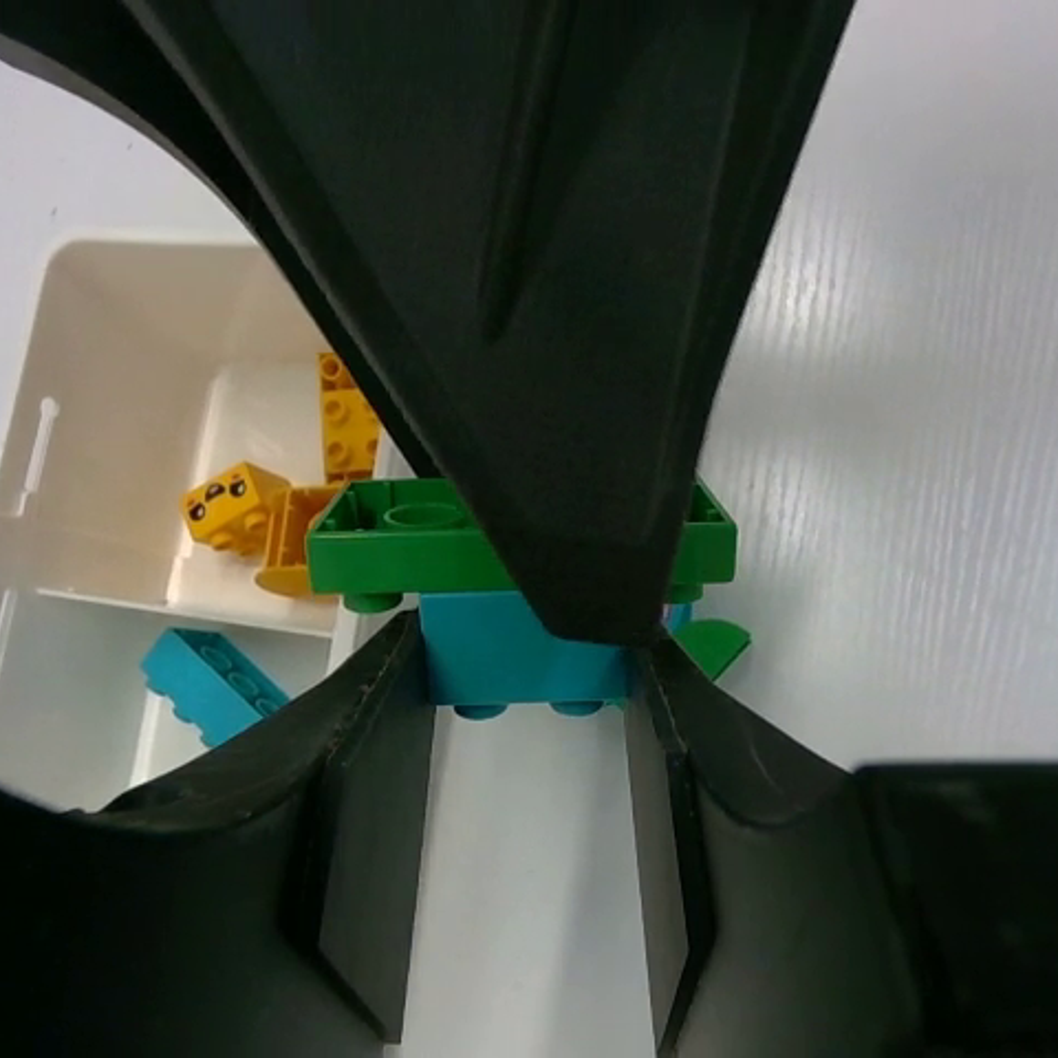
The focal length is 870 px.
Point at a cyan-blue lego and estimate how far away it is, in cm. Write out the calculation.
Location: (217, 688)
Endpoints: (177, 714), (240, 652)
Size in the image = √((240 - 177)² + (714 - 652)²) = 88 px
True size ≈ 3.3 cm
Distance from the camera = focal length × true size / size in the image = 870 × 3.3 / 88 = 32.6 cm
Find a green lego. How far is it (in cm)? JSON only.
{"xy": [393, 538], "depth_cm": 12.6}
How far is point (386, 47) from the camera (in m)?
0.073
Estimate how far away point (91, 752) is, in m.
0.331
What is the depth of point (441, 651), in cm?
13.4
